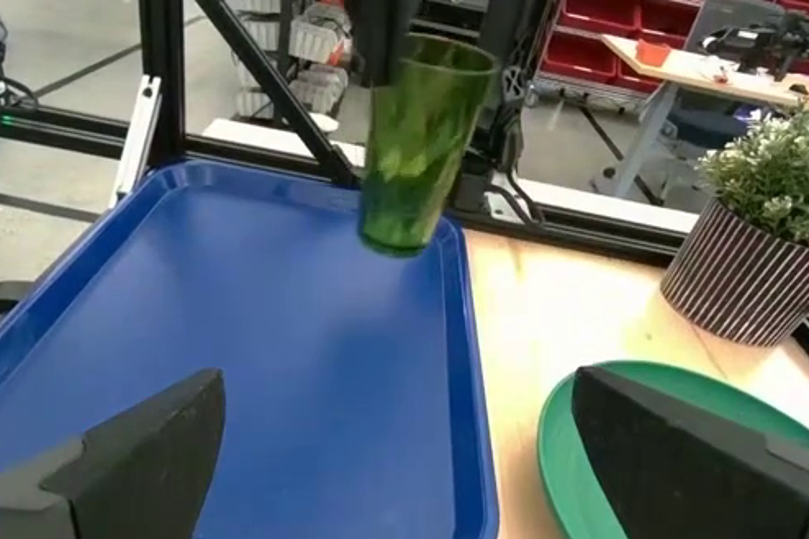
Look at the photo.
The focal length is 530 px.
- Nudging the green plate at x=582, y=508 so it sits nearer the image's vertical centre line means moving it which way, left or right?
= left
- If this photo were flipped top-to-bottom, on which side of centre would the green plate at x=582, y=508 be: left or right?
= right
